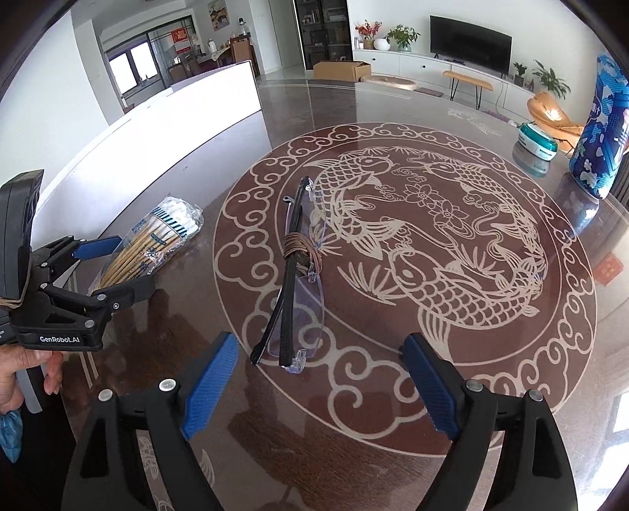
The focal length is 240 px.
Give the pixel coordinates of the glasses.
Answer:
(299, 275)

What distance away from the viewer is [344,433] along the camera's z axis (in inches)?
3.89

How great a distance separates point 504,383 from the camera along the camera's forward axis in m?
0.096

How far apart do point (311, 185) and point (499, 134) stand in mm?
323

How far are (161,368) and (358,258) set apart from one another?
151 millimetres

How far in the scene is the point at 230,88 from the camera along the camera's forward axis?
0.288 metres

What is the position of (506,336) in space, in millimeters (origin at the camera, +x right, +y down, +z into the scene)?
(115, 40, 111)

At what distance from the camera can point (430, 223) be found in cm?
16.5

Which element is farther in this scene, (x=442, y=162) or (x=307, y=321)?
(x=442, y=162)

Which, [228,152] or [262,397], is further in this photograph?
[228,152]

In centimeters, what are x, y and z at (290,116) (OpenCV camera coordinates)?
(-4.3, -23.7, 31.8)

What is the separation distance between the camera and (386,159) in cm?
21.8

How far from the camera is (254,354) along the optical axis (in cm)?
12.7

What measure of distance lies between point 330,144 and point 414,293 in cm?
19.5

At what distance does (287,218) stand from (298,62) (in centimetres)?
474.6

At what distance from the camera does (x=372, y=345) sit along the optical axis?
12.3 centimetres

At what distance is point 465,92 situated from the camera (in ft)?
5.215

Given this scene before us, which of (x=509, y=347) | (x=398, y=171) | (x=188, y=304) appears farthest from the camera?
(x=398, y=171)
